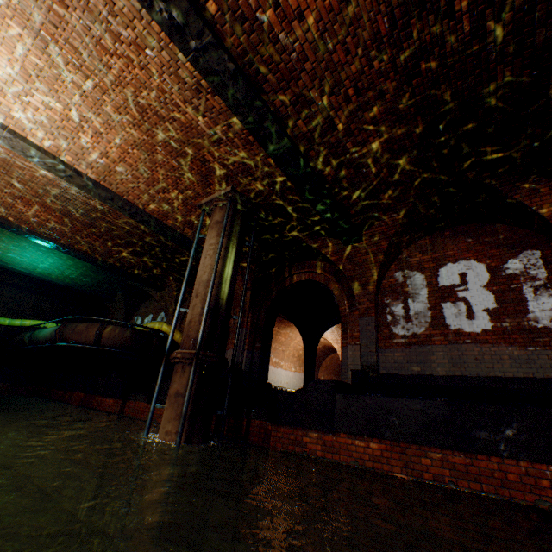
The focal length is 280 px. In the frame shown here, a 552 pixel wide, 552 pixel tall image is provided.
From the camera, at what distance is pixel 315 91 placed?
4.77 metres

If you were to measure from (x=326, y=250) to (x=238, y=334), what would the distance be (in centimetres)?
401

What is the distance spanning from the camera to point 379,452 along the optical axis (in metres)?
4.89

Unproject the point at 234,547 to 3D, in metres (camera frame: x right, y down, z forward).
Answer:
(-0.89, 5.80, 5.90)

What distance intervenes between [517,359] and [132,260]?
13058 millimetres

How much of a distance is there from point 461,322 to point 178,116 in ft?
26.3

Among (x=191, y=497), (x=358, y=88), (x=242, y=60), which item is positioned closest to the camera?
(x=242, y=60)

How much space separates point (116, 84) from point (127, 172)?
88.5 inches

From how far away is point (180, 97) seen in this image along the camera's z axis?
512 centimetres

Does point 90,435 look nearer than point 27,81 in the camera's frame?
No

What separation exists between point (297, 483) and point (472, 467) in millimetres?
3108

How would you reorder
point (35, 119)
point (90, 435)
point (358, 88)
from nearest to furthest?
point (358, 88) → point (35, 119) → point (90, 435)

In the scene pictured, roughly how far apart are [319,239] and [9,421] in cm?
1791

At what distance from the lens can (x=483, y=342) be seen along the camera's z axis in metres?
6.46

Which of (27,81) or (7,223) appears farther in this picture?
(7,223)

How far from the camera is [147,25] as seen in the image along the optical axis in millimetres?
4047

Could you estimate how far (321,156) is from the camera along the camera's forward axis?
5844 millimetres

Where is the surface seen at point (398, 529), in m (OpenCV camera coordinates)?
(1.94, 3.99, 4.35)

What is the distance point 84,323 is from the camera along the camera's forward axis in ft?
35.4

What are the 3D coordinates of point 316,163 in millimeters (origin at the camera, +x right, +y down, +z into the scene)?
(887, -2436, 5973)

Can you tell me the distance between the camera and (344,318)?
8812mm

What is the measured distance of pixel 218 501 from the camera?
21.4 feet

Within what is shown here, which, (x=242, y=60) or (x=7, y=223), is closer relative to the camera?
(x=242, y=60)
